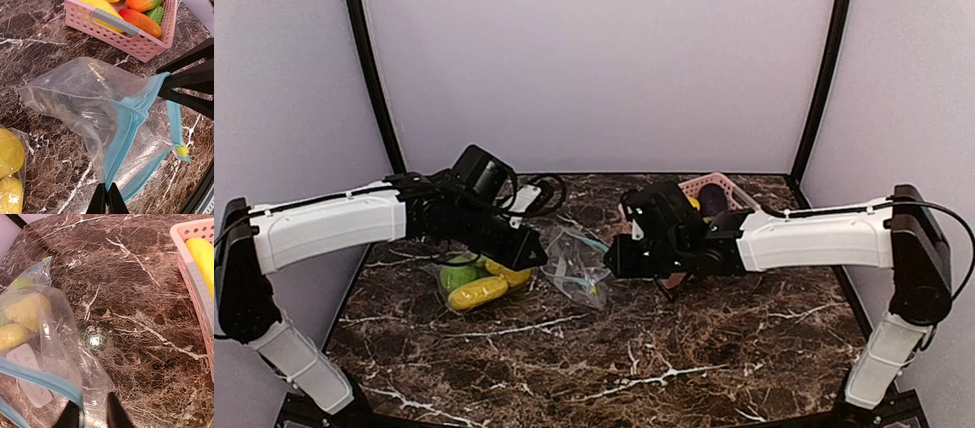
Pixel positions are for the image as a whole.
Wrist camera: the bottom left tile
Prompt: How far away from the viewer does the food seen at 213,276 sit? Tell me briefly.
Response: About 14.1 cm from the camera.

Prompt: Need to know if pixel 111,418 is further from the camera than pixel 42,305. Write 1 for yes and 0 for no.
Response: 0

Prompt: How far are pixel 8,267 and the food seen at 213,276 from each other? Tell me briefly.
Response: It comes to 56.8 cm.

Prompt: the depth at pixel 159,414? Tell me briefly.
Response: Approximately 17.6 cm.

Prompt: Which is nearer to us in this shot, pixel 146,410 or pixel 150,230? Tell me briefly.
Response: Should be pixel 146,410.

